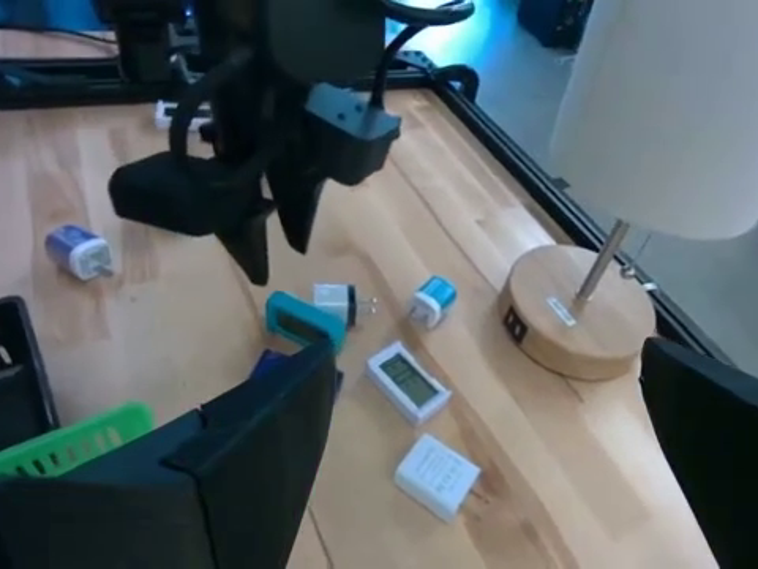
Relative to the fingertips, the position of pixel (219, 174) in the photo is higher.
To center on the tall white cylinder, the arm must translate right.
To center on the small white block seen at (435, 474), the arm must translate left.
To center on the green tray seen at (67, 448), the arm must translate left.
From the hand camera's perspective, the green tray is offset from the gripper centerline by 4.9in down.
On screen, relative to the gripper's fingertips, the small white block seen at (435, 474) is lower.
